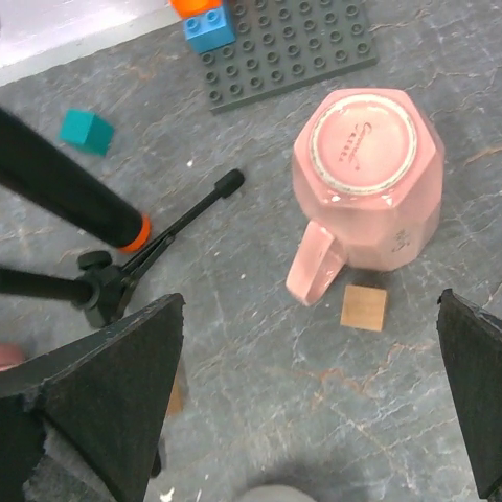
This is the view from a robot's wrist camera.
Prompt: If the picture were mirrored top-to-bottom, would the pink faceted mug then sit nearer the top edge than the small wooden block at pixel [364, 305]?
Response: no

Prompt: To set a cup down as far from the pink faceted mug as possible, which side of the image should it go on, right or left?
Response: left

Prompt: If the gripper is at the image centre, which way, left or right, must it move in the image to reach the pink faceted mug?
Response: right

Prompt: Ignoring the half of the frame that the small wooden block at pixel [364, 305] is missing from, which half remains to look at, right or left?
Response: right

